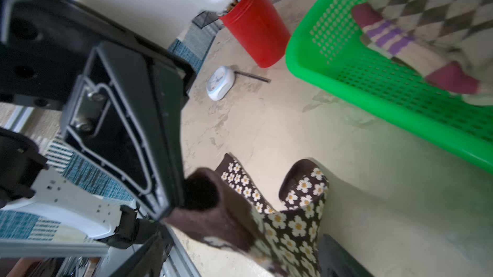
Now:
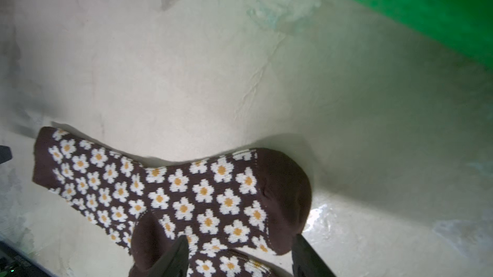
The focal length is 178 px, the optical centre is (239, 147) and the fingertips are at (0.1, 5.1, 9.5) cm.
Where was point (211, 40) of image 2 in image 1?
[321, 125]
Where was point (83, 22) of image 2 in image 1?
[263, 112]
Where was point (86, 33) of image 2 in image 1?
[263, 115]
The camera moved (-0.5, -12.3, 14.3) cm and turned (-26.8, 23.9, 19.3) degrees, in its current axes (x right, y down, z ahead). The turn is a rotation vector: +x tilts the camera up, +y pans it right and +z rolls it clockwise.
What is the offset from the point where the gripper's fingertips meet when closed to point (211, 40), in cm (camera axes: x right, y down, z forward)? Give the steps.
Same point in image 1: (321, 125)
Lens distortion: small
Corrected for the turn = (321, 125) rotated by (26.8, -23.9, -19.3) degrees = (221, 17)
Disparity in y = 17 - 40 = -23 px
Pixels from centre = 17 - 147 = -130 px
Depth = (focal length * move down - pixels from centre * move ahead) / disparity = (178 * (-12.3) - (-130) * 14.3) / (-23) = (-2189.4 - (-1859)) / (-23) = -330.4 / (-23) = 14.4 cm
Right of the camera ~ -2.3 cm
Down from the camera ~ -8.1 cm
From the fingertips = (right, down, depth) - fingertips = (-2.3, -8.1, 14.4) - (0.1, 5.1, 9.5) = (-2.4, -13.2, 4.9) cm
Would the fingertips close on that exact spot? no
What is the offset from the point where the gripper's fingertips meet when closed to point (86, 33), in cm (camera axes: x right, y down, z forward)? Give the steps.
Same point in image 1: (263, 115)
Lens distortion: small
Corrected for the turn = (263, 115) rotated by (26.8, -23.9, -19.3) degrees = (150, 15)
Disparity in x = 150 - 86 = 64 px
Pixels from centre = 150 - 239 = -89 px
Depth = (focal length * move right - pixels from centre * move ahead) / disparity = (178 * (-0.5) - (-89) * 14.3) / 64 = (-89 - (-1272.7)) / 64 = 1183.7 / 64 = 18.5 cm
Right of the camera ~ -16.0 cm
Down from the camera ~ -11.1 cm
From the fingertips = (right, down, depth) - fingertips = (-16.0, -11.1, 18.5) - (0.1, 5.1, 9.5) = (-16.1, -16.2, 9.0) cm
Would the fingertips close on that exact spot? no
